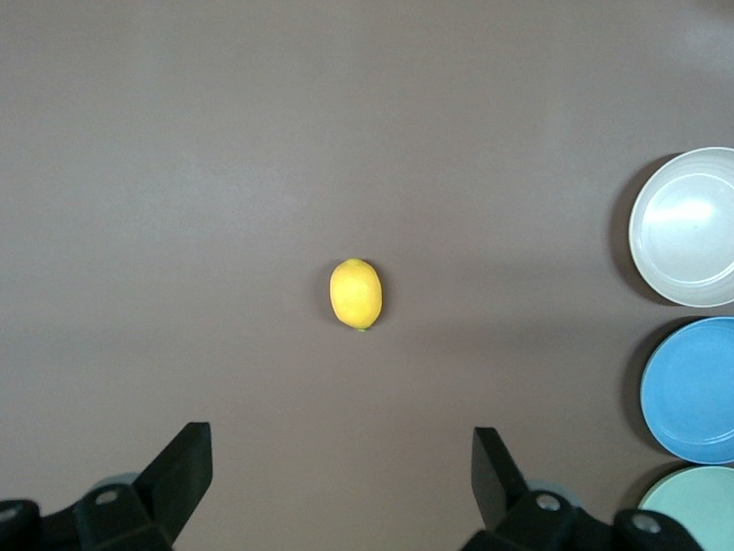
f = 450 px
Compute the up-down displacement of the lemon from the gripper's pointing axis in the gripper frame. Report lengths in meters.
0.014 m up
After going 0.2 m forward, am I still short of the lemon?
yes
